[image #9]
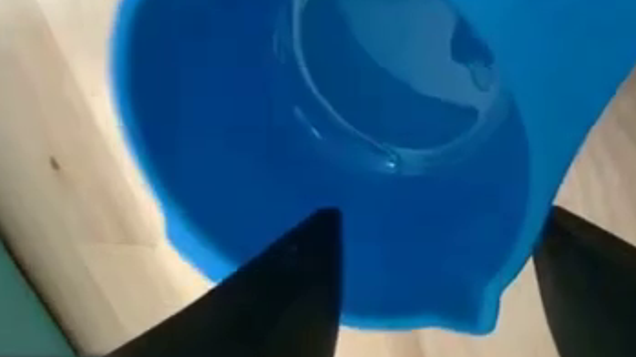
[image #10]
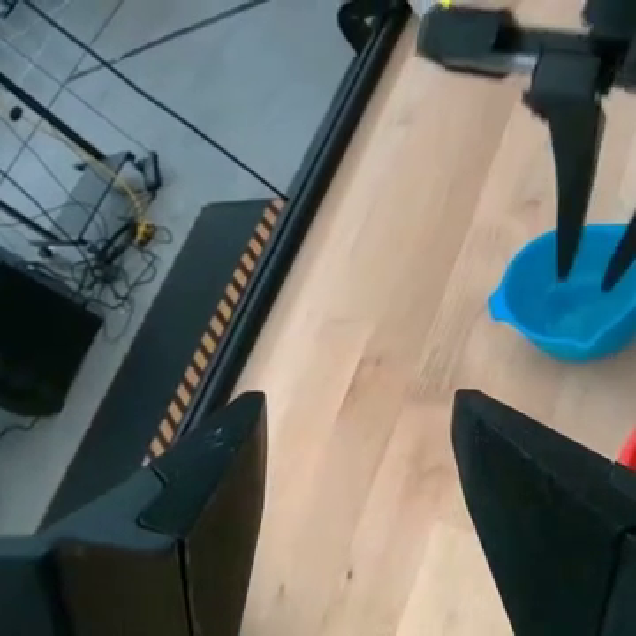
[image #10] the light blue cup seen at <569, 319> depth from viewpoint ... 33.3 cm
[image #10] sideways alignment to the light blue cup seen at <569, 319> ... right 14.2 cm
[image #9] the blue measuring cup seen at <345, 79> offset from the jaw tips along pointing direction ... 3.7 cm
